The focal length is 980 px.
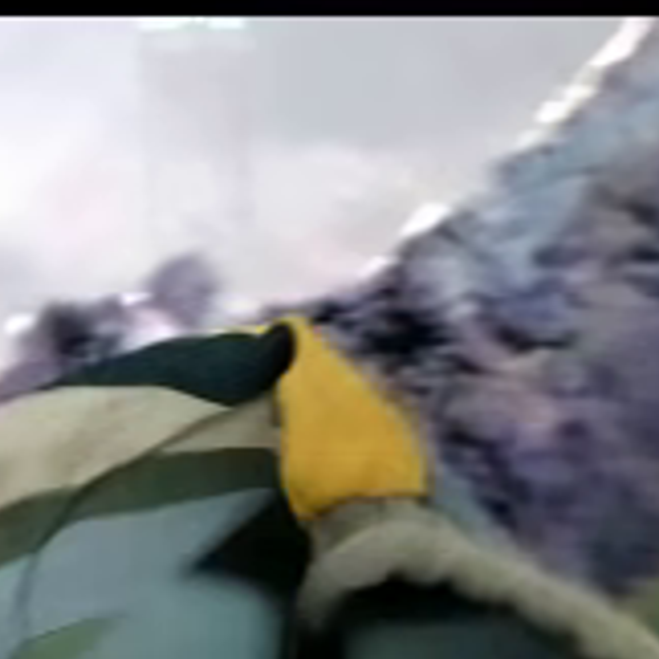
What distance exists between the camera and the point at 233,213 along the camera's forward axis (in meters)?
0.18

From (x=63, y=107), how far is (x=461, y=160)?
0.07 metres

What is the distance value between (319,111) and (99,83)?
0.04 meters

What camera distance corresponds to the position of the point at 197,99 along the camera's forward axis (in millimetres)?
181

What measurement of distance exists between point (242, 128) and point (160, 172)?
17 mm

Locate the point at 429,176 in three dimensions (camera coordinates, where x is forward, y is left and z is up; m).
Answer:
(0.189, -0.019, 0.029)

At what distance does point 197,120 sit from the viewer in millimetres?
182

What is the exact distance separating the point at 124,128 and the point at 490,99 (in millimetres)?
69

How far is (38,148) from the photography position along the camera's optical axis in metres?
0.18

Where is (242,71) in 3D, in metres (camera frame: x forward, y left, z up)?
(0.181, 0.016, 0.047)

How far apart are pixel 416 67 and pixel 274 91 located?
0.03 m

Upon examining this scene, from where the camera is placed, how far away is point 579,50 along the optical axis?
188mm

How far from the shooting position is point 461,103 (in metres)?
0.19

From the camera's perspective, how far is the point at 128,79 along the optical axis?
7.05 inches

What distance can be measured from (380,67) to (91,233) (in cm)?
6.2

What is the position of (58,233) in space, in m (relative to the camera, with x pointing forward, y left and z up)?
(0.182, 0.051, 0.018)

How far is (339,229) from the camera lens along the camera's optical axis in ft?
0.62

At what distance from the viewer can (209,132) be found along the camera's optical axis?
182 mm
